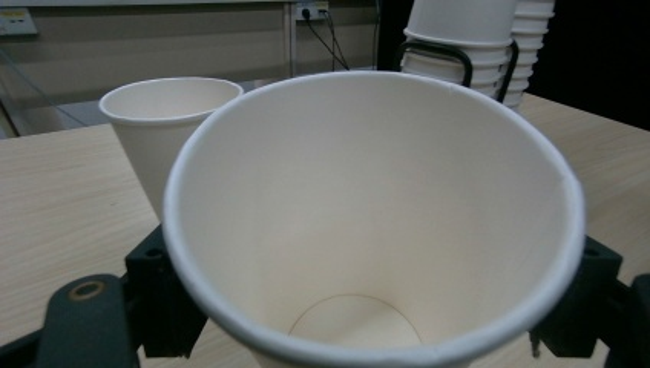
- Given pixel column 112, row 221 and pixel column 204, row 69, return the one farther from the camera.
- pixel column 204, row 69
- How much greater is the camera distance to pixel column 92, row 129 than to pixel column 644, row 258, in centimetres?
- 17.3cm
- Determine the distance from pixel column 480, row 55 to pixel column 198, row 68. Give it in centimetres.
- 156.2cm
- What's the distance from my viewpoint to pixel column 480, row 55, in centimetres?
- 25.8cm
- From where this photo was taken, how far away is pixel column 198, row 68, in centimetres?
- 156.9cm
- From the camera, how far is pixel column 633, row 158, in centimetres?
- 38.1cm
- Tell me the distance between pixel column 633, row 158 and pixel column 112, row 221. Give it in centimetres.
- 54.7cm
